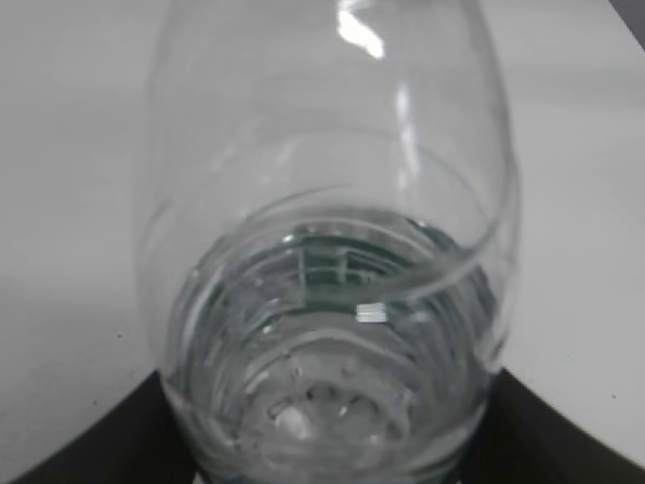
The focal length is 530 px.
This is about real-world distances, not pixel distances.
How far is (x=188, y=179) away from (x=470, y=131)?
15.8cm

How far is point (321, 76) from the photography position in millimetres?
355

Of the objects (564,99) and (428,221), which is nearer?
(428,221)

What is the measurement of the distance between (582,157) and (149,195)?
22.5 cm

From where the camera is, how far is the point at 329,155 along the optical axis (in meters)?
0.288

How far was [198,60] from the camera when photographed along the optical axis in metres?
0.375

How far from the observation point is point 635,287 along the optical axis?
8.48 inches

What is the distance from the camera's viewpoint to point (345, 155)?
0.943 ft

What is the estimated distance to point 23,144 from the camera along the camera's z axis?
12.02 inches

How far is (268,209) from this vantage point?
0.254m

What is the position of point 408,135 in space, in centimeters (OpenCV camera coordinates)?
(4.9, -6.0, 30.0)

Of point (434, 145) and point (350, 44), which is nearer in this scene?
point (434, 145)

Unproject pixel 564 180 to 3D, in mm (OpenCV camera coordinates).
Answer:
(121, -31, 268)

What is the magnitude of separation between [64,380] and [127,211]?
94 millimetres

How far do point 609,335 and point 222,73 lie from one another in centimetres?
28.0

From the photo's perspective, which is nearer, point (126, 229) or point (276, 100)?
point (126, 229)

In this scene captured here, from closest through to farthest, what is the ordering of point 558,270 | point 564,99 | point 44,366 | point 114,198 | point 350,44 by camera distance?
point 44,366 → point 558,270 → point 114,198 → point 564,99 → point 350,44

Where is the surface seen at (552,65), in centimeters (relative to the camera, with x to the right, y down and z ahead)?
(15.6, -12.0, 36.4)

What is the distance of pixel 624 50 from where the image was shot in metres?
0.380

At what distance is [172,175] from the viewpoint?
277 millimetres

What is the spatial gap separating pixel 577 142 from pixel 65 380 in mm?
273

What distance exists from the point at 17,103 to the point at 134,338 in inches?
8.95

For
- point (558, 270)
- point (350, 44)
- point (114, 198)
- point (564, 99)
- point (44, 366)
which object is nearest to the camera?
point (44, 366)
